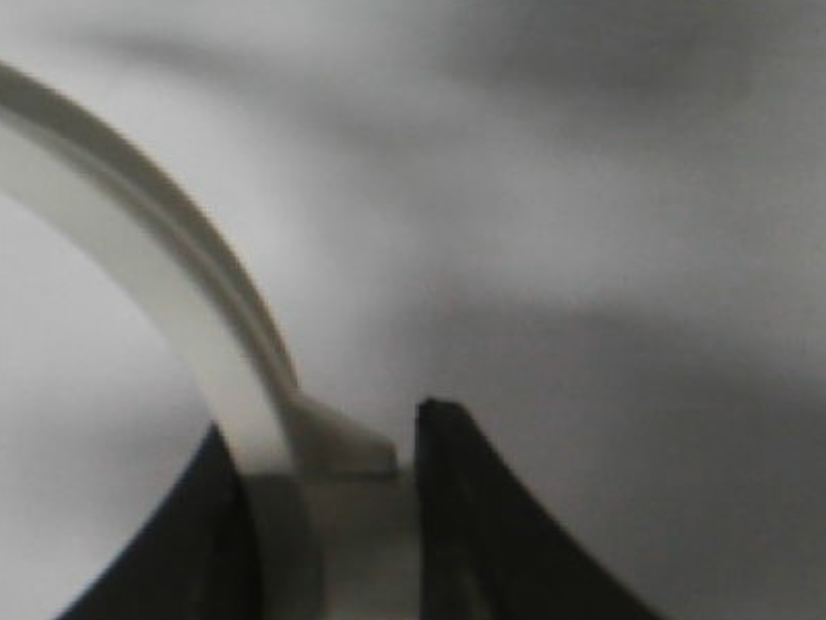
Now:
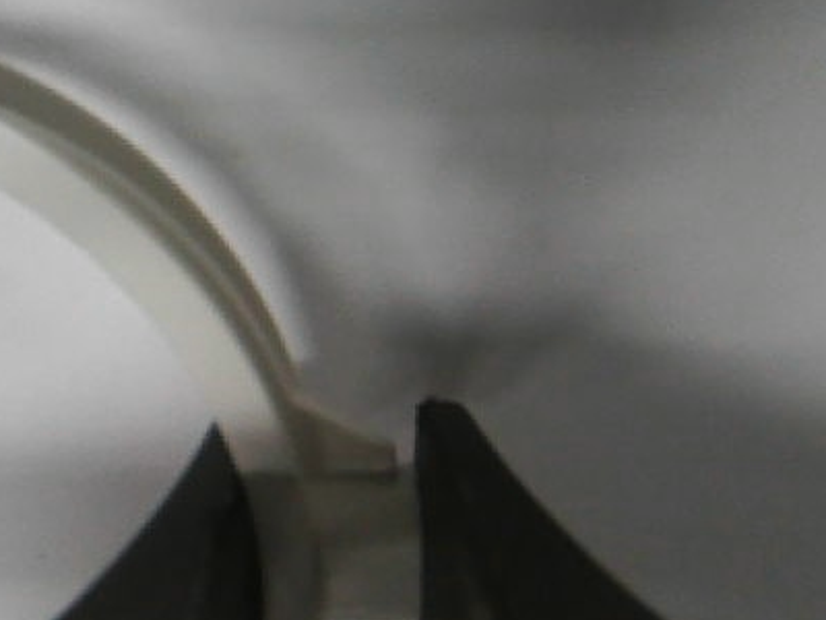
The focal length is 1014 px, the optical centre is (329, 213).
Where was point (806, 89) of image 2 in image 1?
[601, 202]
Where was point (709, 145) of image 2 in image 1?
[524, 240]
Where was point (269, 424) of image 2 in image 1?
moved
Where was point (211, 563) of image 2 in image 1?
on the gripper
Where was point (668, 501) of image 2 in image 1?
hidden
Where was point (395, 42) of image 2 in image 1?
[283, 142]
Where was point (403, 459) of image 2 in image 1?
on the gripper
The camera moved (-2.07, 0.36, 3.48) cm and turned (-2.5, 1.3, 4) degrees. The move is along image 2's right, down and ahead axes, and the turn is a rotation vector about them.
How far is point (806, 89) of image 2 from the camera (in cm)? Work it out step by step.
Same point in image 1: (601, 202)
Lens distortion: small
With the camera's turn undone = (601, 202) rotated by (2.5, -1.3, -4) degrees = (574, 140)
Disparity in x = 574 - 806 = -232 px
Pixels from centre = 574 - 329 = 245 px
Depth = (focal length × move right - pixels from centre × move ahead) / disparity = (1014 × (-2.07) - 245 × 3.48) / (-232) = (-2098.98 - 852.6) / (-232) = -2951.58 / (-232) = 12.7 cm
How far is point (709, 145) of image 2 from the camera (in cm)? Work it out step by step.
Same point in image 1: (524, 240)
Lens distortion: small
With the camera's turn undone = (524, 240) rotated by (2.5, -1.3, -4) degrees = (500, 183)
Disparity in x = 500 - 709 = -209 px
Pixels from centre = 500 - 329 = 171 px
Depth = (focal length × move right - pixels from centre × move ahead) / disparity = (1014 × (-2.07) - 171 × 3.48) / (-209) = (-2098.98 - 595.08) / (-209) = -2694.06 / (-209) = 12.9 cm
